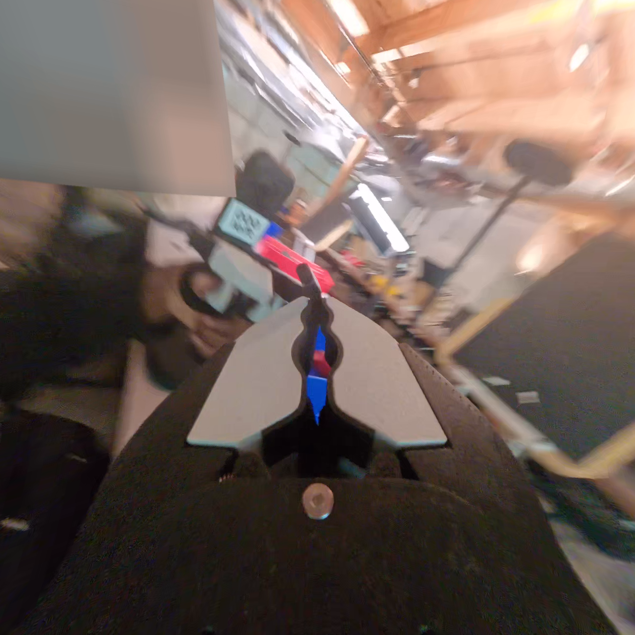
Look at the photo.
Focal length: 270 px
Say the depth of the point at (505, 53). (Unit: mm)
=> about 2831 mm
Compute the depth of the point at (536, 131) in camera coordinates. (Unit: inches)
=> about 116.9 in
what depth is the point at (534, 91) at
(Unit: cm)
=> about 302.5 cm
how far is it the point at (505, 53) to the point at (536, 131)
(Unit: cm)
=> about 86.3 cm
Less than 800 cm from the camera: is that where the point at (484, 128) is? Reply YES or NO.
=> YES
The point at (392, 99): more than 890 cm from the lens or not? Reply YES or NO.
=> NO
